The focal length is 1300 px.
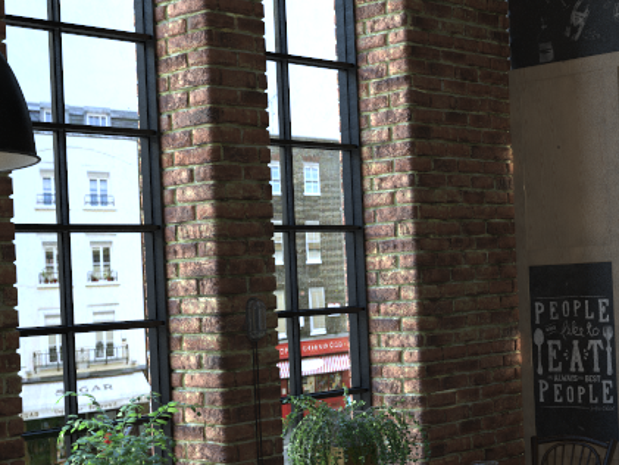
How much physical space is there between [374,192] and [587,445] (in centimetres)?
140

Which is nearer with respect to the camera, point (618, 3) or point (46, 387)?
point (46, 387)

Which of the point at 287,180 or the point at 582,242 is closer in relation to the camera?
the point at 287,180

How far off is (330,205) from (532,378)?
4.26ft

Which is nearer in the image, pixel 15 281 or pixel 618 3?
pixel 15 281

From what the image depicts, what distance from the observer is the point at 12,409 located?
373 centimetres

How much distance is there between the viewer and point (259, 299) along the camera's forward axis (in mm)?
4600

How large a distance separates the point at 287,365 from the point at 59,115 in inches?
58.9

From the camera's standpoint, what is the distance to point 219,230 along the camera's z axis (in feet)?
14.8

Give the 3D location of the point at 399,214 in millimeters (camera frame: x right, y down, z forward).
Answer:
(359, -73, 5511)

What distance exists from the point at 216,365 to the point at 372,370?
124cm

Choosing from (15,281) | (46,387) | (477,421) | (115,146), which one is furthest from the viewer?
(477,421)

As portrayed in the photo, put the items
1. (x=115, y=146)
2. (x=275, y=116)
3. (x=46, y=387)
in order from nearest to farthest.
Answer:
(x=46, y=387) → (x=115, y=146) → (x=275, y=116)

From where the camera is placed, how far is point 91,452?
4360mm

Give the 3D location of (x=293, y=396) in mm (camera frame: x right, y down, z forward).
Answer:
(-61, 639, 5108)

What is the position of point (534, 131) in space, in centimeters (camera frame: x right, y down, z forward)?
(97, -44, 605)

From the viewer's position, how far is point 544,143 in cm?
602

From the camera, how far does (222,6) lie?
15.1 ft

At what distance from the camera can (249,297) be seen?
4.61 m

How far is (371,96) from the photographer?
5614 millimetres

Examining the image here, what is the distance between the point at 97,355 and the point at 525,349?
7.70 feet

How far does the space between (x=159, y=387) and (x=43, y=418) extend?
56 cm

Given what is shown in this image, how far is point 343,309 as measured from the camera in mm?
5481
